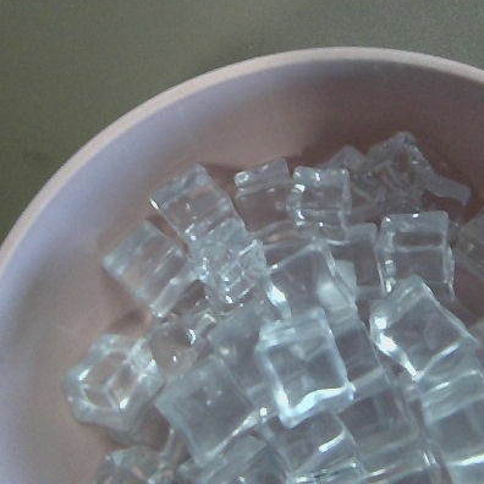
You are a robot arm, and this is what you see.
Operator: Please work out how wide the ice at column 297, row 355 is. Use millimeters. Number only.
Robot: 22
